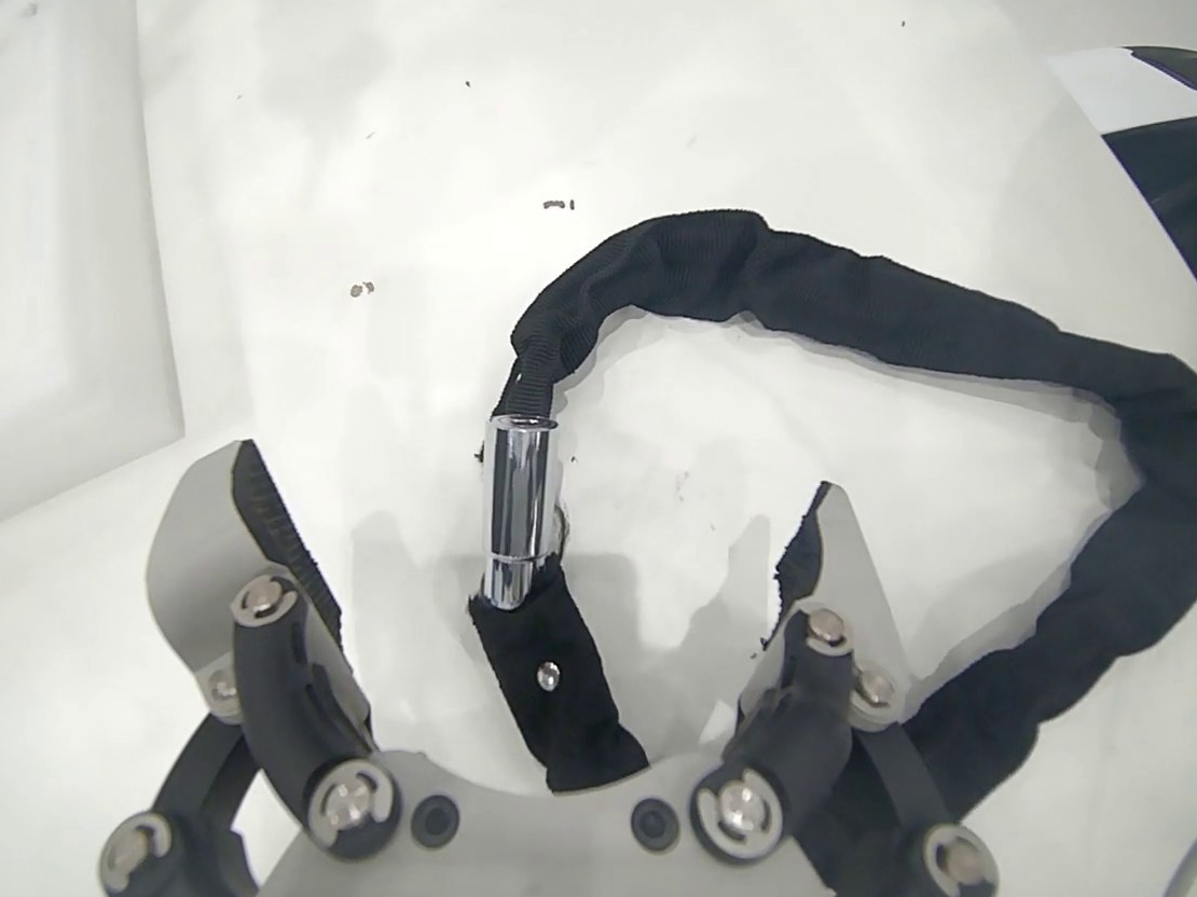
Measured across, the chrome cylinder at pixel column 520, row 507 comes to 2.0cm.
Taking its longest dimension, the chrome cylinder at pixel column 520, row 507 measures about 4.8cm.
The depth of the chrome cylinder at pixel column 520, row 507 is 12.8cm.
The foam tray at pixel column 19, row 205 is at a depth of 17.7cm.
